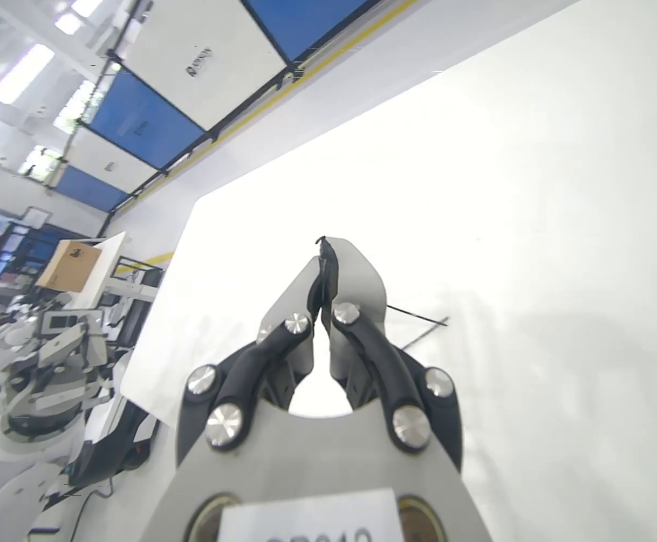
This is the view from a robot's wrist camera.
Check whether the distance from the camera to the surface at (394, 62) exceeds 110 cm.
Answer: yes
Please report the distance between the lens and the surface at (260, 241). I need it in cm. Leave out the unit.
Answer: 49.2
The surface at (394, 62) to the surface at (259, 246), how far (cm)? Leave out the unit.
Answer: 169.4
If I drew a straight line from the surface at (376, 148) to the surface at (499, 217), how long would it be (cm)? Leave out the unit.
Answer: 21.8
How far is the surface at (92, 131) located from the surface at (260, 241) (cm)? Leave out the unit.
Answer: 398.9
Can you tell how much farther the camera is from the surface at (259, 246) than from the surface at (499, 217) (cm)? Leave out the unit.
Answer: 23.8
